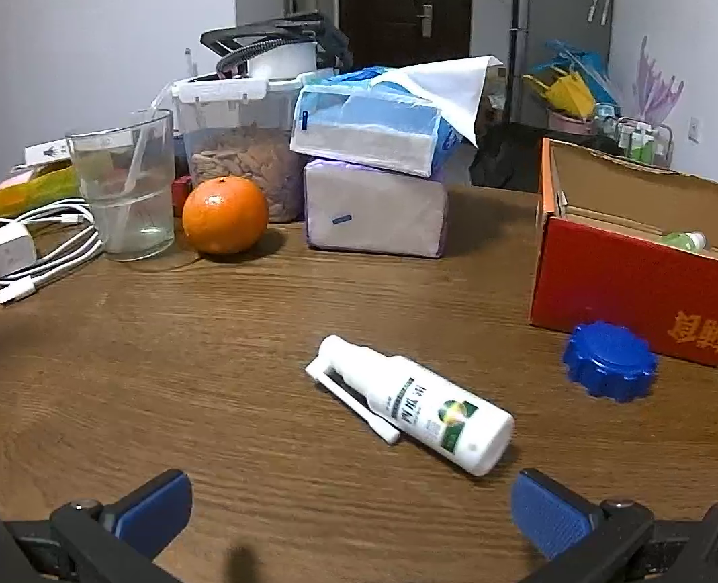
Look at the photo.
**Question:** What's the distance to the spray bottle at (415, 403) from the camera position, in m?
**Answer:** 0.202 m

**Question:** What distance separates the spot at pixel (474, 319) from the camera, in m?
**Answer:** 0.300 m

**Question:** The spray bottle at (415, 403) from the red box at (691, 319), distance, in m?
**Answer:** 0.183 m

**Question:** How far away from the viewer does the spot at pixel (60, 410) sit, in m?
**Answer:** 0.227 m

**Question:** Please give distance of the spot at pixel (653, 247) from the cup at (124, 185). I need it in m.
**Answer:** 0.361 m

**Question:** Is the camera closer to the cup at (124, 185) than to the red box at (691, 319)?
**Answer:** nope

